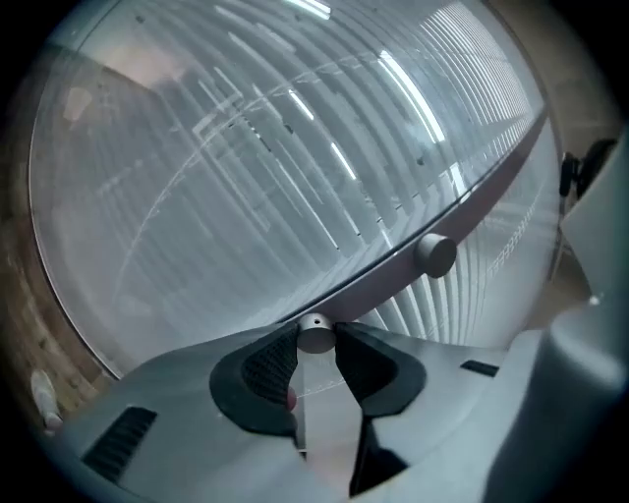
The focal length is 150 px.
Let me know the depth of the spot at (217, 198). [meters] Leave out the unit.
0.106
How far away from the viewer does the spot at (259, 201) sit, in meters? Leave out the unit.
0.115
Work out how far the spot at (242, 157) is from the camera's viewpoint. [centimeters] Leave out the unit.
10.1
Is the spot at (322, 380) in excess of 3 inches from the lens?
Yes.
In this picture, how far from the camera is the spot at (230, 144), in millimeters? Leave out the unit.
95
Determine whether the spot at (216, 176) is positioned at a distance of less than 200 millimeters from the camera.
Yes.
